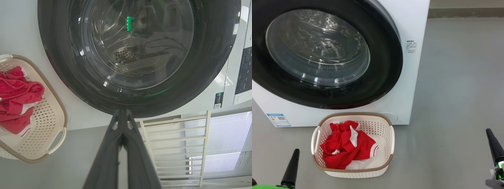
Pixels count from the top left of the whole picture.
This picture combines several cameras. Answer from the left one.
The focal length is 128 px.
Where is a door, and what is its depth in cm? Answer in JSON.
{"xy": [206, 79], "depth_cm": 33.3}
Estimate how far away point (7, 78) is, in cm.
35.6
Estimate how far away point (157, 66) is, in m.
0.39
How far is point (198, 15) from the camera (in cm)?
28.2
